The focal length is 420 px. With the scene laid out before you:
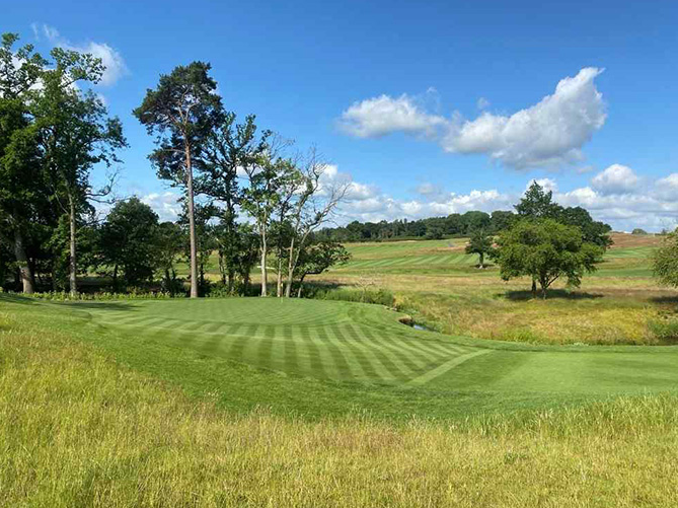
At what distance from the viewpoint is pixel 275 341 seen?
15.9 m

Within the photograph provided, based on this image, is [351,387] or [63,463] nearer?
[63,463]

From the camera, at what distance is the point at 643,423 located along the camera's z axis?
7042 mm

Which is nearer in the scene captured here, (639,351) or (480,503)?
(480,503)

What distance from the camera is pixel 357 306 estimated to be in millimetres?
31639

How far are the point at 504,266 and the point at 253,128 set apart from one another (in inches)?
1206

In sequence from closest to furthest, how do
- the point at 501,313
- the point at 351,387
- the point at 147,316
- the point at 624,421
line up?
the point at 624,421 → the point at 351,387 → the point at 147,316 → the point at 501,313

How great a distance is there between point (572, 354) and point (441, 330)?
15.9 m

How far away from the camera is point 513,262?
46.3 meters

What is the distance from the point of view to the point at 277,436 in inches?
225

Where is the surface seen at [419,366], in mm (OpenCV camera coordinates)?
(2582, 3634, 13630)

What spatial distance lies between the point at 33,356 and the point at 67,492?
5752 mm

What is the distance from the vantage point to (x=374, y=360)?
553 inches

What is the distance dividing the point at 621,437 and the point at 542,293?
44914 mm

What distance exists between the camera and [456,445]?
5.65m

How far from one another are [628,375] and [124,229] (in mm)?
41318

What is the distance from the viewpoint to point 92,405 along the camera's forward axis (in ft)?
20.4

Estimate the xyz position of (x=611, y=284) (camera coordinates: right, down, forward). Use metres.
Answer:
(34.19, 3.83, 53.18)

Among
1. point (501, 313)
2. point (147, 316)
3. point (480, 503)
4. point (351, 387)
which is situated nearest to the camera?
point (480, 503)

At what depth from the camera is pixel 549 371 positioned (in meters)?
12.7

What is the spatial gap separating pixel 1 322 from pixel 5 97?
32.3m

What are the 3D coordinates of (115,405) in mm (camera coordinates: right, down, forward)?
(-3473, 2343, 6527)

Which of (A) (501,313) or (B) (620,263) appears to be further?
(B) (620,263)
